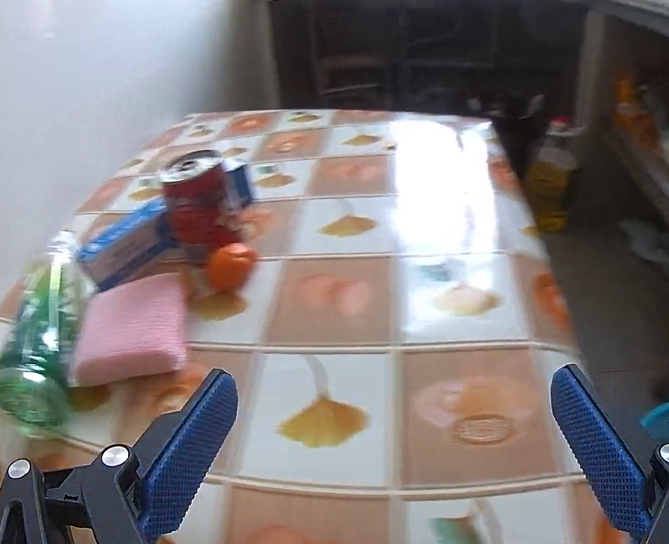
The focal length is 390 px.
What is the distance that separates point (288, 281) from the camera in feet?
1.051

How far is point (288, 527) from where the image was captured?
176 mm

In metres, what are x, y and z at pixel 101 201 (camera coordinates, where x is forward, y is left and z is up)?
(0.486, 0.339, 0.097)

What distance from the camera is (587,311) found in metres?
0.792

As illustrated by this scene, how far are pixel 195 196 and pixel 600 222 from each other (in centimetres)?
116.3

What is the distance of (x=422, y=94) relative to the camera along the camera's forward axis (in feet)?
4.560

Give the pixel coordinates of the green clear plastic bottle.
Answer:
(39, 349)

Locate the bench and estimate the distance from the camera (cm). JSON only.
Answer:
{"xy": [437, 179], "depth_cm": 41.3}

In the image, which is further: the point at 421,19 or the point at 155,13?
the point at 421,19

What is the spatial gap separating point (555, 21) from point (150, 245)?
1.437 metres

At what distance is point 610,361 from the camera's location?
680 millimetres

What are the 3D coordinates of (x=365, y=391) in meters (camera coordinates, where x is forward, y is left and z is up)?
(0.235, -0.018, -0.074)

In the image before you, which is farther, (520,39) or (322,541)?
(520,39)

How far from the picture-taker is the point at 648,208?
0.908 meters

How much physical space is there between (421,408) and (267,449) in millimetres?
95

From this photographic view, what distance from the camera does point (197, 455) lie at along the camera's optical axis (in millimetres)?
88

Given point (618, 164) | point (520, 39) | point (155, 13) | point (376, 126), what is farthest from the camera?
point (520, 39)

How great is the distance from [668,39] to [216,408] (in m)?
1.166

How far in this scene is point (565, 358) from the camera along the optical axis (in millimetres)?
233
